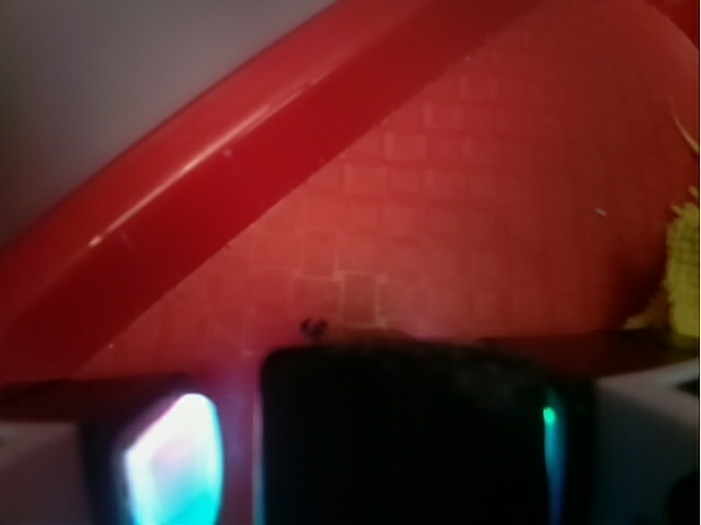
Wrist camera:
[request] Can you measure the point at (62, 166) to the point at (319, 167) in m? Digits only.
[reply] 0.053
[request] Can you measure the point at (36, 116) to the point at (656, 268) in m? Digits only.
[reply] 0.136
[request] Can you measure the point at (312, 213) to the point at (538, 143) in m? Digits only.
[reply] 0.050
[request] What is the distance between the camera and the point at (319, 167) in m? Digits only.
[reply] 0.071
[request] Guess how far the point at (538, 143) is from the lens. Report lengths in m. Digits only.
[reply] 0.074
